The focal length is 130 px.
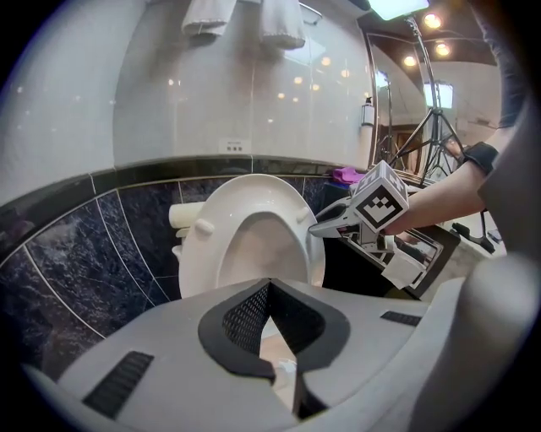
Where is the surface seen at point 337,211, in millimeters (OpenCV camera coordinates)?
(158, -6, 268)

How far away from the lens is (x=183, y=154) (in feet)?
1.057

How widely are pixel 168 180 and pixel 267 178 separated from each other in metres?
0.325

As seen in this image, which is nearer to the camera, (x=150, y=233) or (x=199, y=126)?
(x=199, y=126)

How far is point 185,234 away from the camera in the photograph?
1.008ft

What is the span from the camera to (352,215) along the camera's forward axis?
20.4 cm

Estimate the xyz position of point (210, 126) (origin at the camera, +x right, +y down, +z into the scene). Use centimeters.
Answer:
(-17.3, -26.4, 31.8)

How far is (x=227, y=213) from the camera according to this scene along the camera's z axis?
0.203 metres

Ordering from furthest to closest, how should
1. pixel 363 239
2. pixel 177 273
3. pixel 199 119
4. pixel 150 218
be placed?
pixel 177 273
pixel 150 218
pixel 199 119
pixel 363 239

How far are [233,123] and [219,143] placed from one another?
7.8 centimetres

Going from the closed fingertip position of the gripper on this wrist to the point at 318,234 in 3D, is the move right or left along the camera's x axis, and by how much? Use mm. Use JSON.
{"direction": "right", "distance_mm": 100}

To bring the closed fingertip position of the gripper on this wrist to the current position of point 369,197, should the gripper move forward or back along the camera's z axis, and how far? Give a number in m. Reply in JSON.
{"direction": "forward", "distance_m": 0.042}

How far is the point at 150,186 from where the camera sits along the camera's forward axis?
31.4cm

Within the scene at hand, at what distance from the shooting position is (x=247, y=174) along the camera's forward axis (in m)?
0.416

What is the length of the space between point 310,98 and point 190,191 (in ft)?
1.836

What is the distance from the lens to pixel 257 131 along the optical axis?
1.226 feet

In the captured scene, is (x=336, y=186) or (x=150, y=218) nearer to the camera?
(x=150, y=218)

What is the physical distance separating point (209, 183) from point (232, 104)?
262 mm

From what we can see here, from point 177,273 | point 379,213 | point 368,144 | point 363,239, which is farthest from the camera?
point 368,144

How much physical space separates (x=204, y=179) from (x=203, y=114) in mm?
201

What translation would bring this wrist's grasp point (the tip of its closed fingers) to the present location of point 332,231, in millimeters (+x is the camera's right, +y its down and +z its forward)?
(120, -19, 125)

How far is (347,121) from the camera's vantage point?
1.543 feet

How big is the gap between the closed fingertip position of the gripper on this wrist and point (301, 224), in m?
0.181

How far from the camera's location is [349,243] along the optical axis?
0.478 m

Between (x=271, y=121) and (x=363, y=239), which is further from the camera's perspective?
(x=271, y=121)

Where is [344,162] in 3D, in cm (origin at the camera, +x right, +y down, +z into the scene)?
(38.1, -25.9, 55.6)

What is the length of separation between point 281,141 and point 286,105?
0.135 m
